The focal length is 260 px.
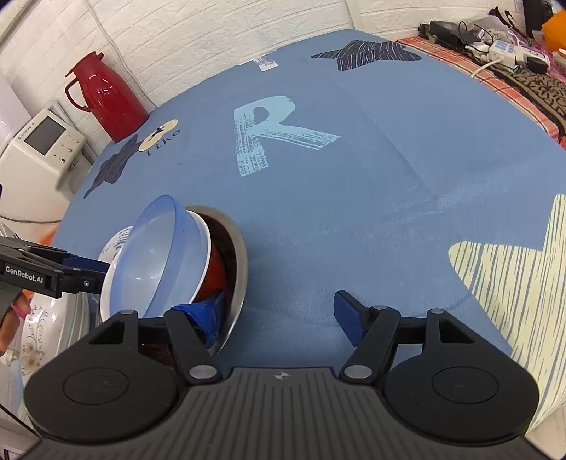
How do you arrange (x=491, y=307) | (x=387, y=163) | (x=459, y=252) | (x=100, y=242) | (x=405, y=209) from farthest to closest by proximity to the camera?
(x=100, y=242) → (x=387, y=163) → (x=405, y=209) → (x=459, y=252) → (x=491, y=307)

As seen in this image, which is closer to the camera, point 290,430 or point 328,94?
point 290,430

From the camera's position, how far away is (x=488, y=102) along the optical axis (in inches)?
8.79

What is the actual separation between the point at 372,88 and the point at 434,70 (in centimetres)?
12.0

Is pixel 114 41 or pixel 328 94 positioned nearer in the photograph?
pixel 328 94

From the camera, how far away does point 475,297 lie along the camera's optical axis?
130 millimetres

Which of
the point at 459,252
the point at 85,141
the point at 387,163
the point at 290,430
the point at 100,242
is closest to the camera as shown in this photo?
the point at 290,430

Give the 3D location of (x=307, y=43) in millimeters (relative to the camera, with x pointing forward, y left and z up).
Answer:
(581, -68, 506)

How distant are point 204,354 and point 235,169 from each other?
258 millimetres

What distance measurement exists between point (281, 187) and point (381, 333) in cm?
19.3

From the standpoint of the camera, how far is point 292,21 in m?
0.583

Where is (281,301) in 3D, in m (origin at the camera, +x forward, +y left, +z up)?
(0.180, 0.001, -0.049)

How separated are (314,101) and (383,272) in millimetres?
269

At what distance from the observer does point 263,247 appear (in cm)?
21.4

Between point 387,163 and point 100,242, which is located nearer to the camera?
point 387,163

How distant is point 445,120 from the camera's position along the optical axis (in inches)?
9.02

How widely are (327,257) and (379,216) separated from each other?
0.169 ft

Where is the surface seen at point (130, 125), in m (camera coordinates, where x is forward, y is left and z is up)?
(0.623, 0.437, 0.303)

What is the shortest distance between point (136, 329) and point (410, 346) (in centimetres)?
12.7

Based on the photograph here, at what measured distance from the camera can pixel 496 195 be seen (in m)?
0.161

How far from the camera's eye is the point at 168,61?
0.610 metres

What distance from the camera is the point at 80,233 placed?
382 millimetres

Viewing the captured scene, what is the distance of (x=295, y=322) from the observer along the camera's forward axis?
0.167 m
